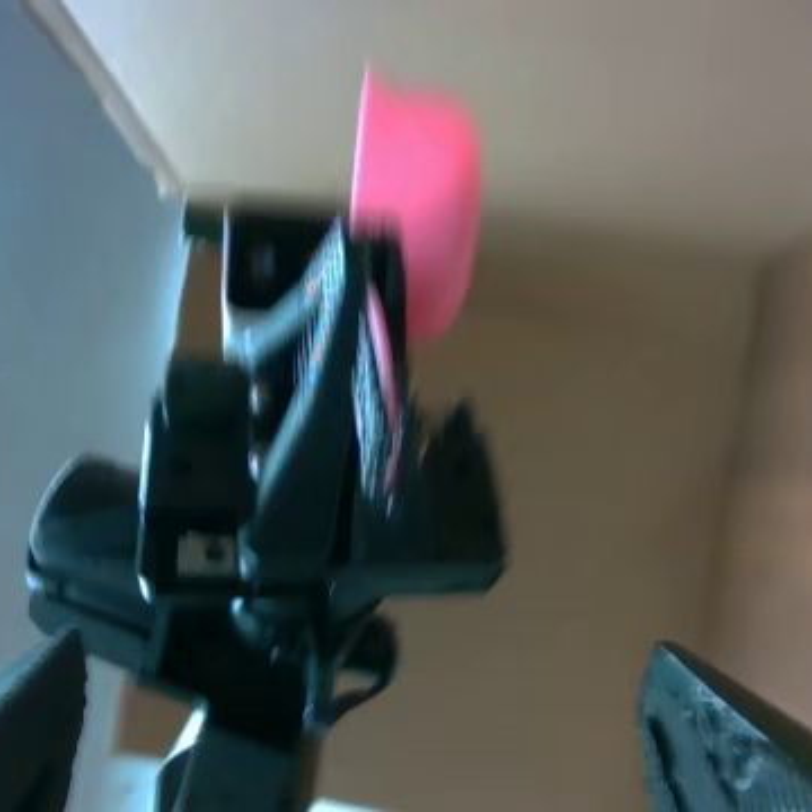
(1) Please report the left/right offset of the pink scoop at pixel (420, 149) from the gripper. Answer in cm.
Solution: right 1.3
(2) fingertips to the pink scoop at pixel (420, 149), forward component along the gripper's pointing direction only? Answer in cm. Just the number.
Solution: 11.0
